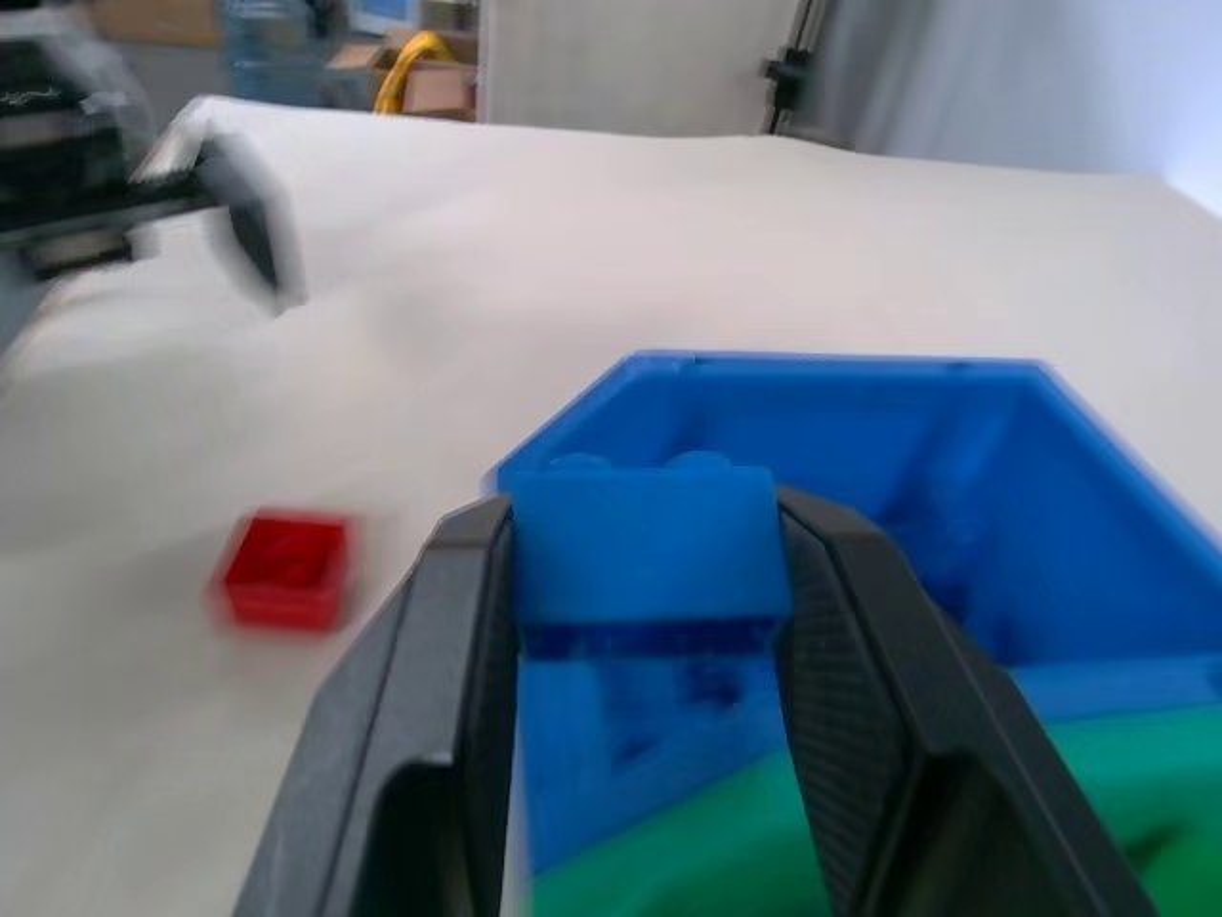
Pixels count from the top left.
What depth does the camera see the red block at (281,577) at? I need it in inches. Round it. 9 inches.
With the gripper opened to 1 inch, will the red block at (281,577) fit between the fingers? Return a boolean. False
